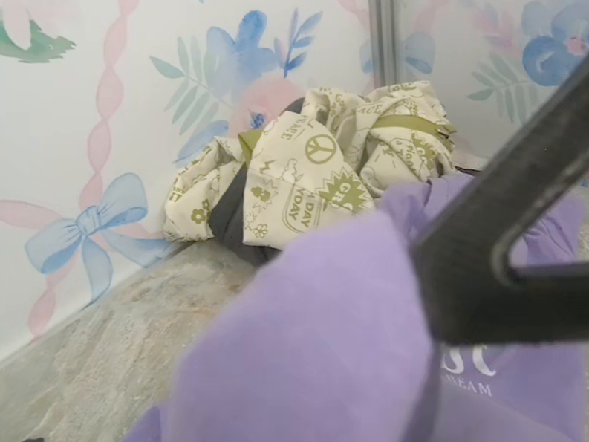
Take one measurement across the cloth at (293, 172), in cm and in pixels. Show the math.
Real size ≈ 35.2 cm
Edge pixels: (166, 233), (439, 103)
Size in the image = sqrt((439 - 166)^2 + (233 - 103)^2) = 302 px
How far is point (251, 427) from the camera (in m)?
0.073
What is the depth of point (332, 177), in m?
0.467
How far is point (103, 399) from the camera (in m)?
0.458
